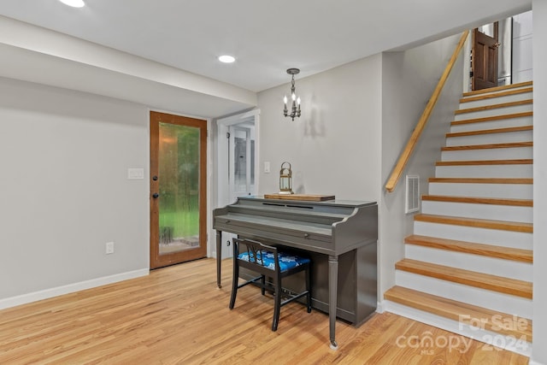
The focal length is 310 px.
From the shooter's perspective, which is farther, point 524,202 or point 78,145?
point 78,145

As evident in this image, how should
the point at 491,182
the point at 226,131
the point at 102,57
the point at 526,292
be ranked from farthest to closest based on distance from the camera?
the point at 226,131 → the point at 491,182 → the point at 102,57 → the point at 526,292

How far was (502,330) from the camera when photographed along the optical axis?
202 centimetres

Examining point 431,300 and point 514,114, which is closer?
point 431,300

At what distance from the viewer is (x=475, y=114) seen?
388cm

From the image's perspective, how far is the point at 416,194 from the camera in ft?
9.89

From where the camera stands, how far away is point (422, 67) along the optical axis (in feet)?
10.3

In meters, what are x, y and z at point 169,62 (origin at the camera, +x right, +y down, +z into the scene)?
(-0.94, -1.09, 2.79)

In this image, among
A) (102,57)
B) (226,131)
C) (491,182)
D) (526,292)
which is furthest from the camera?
(226,131)

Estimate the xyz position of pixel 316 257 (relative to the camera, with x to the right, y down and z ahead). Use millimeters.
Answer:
(370, 644, 2627)

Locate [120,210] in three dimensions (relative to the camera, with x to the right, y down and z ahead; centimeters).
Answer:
(-171, 31, 342)

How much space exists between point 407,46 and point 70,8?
2.43 m

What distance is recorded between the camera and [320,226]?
2398 mm

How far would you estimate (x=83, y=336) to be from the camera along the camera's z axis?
2.23 m

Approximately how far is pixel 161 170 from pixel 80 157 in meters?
0.91

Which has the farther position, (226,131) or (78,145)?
(226,131)

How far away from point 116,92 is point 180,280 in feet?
6.88

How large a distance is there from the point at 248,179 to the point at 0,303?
3004 millimetres

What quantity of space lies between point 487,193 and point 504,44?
376 cm

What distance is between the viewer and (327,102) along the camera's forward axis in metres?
2.96

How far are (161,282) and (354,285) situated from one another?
212 cm

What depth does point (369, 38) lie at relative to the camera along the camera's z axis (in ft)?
7.63

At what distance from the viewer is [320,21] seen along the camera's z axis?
6.89 ft
